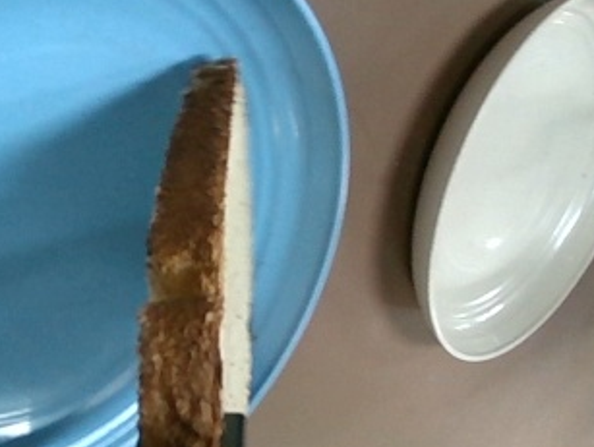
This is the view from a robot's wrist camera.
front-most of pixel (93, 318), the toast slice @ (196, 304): the toast slice @ (196, 304)
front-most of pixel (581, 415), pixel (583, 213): pixel (583, 213)
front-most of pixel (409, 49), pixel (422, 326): pixel (409, 49)
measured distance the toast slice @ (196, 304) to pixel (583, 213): 37.5 cm
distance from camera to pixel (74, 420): 24.1 cm
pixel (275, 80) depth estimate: 24.0 cm
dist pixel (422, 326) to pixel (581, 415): 35.0 cm
